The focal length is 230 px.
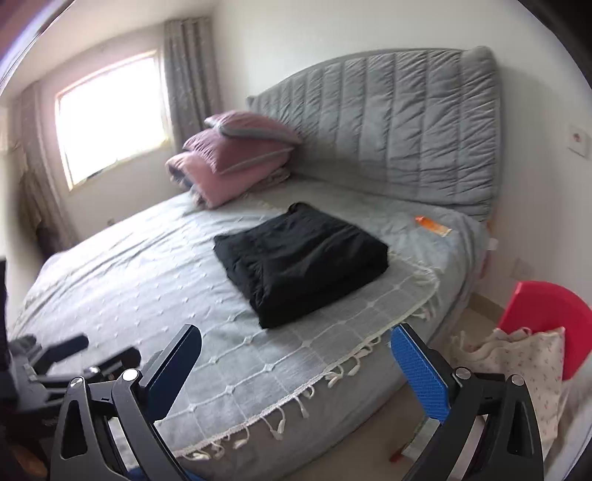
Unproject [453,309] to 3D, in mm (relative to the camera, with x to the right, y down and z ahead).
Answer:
(373, 120, 439)

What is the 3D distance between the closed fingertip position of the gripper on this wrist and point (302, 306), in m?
0.262

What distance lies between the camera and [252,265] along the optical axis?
1.428 feet

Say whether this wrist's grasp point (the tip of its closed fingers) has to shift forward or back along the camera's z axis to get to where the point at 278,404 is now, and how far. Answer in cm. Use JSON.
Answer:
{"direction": "forward", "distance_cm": 12.0}

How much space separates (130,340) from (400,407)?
0.826m

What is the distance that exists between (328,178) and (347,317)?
809 mm

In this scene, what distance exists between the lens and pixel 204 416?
0.237 metres

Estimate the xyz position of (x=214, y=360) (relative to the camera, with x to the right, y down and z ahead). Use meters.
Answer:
(-0.130, 0.161, 0.317)

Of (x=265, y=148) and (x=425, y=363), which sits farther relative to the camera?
(x=265, y=148)

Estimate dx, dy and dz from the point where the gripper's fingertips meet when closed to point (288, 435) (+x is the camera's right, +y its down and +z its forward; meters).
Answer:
(-0.012, 0.198, 0.104)

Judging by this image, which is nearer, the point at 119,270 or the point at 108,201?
the point at 119,270

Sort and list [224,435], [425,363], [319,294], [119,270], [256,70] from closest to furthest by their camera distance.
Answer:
[425,363] → [224,435] → [319,294] → [119,270] → [256,70]

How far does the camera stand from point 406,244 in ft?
1.743

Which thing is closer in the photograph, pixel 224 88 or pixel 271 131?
pixel 271 131

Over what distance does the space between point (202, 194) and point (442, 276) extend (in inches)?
36.64

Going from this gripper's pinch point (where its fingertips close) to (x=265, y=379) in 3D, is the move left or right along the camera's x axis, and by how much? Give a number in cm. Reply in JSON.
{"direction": "left", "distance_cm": 4.5}

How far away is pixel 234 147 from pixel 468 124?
890 mm

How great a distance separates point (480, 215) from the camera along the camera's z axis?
1.838 ft

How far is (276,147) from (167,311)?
828 millimetres

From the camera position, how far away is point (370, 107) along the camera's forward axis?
2.251ft

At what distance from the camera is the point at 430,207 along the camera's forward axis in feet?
2.206

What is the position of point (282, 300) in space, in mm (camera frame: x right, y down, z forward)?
(-23, 71, 374)

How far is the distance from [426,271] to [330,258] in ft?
0.725

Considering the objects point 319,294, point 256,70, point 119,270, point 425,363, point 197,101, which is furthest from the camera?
point 197,101

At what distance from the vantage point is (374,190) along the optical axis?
0.850 m

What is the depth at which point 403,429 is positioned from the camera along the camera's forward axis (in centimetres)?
53.1

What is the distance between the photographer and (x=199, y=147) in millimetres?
935
